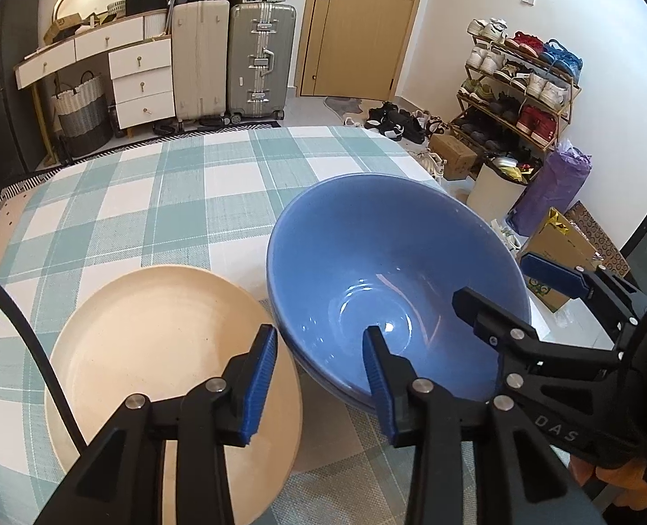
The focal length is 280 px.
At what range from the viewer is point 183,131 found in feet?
5.157

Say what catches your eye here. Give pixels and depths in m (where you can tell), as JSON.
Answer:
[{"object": "large blue bowl", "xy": [372, 258], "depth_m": 0.209}, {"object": "cream plate", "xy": [161, 348], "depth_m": 0.207}, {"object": "black cable", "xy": [35, 348]}, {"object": "checked tablecloth", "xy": [170, 195], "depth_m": 0.341}]

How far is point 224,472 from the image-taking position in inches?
1.93

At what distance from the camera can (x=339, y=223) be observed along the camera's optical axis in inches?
7.75

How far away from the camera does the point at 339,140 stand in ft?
1.700

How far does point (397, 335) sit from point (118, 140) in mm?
2205

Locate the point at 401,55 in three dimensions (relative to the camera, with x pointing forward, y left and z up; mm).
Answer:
(2314, -863, 2258)

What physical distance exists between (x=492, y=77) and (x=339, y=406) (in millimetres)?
2155

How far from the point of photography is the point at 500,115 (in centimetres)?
146.0

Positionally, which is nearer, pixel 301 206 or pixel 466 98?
pixel 301 206

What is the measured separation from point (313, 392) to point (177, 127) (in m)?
1.971

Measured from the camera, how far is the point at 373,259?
21.0 cm

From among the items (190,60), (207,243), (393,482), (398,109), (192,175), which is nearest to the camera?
(393,482)

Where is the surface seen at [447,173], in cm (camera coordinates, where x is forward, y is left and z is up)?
(156.2, -78.8, 56.0)

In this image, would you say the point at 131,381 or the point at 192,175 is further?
the point at 192,175

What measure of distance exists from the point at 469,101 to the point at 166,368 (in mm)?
2293

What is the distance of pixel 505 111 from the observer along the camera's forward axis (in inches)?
56.39

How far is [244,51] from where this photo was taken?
132.1 cm
